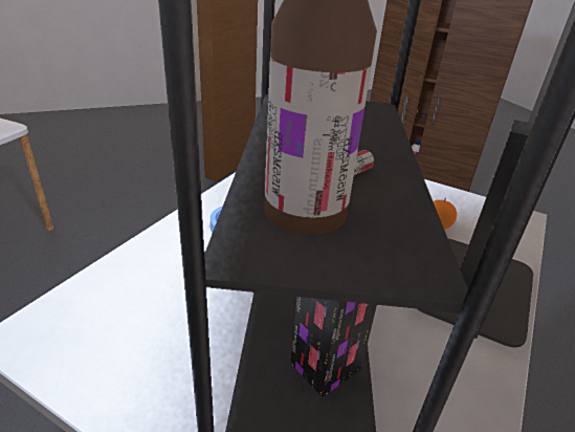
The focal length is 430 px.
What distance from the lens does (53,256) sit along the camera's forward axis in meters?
1.71

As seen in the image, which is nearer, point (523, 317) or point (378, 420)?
point (378, 420)

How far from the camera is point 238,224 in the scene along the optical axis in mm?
320

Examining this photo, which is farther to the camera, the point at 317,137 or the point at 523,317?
the point at 523,317

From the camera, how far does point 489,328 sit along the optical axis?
2.106 ft

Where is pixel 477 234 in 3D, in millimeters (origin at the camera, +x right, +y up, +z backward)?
(287, -28, -658)

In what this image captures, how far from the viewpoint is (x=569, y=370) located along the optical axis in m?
1.40

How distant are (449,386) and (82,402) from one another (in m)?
0.43

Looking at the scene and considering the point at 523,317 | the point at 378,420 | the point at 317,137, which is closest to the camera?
the point at 317,137

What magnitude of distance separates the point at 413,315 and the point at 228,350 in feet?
0.94

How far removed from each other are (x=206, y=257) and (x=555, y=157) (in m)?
0.28

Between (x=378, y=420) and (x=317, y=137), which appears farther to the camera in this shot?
(x=378, y=420)

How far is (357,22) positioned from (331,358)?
369mm

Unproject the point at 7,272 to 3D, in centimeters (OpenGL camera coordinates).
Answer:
(-104.8, -21.0, -162.0)

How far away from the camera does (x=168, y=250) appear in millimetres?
765

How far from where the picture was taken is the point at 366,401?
1.744 feet

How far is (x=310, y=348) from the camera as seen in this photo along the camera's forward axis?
0.52 meters

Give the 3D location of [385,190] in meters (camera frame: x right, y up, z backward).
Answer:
(0.086, 0.022, -0.378)

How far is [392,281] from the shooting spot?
0.911 feet

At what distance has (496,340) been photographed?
2.065ft

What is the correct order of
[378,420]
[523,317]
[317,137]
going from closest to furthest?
[317,137] → [378,420] → [523,317]

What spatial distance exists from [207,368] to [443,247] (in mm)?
190

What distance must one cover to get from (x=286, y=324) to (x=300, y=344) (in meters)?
0.09
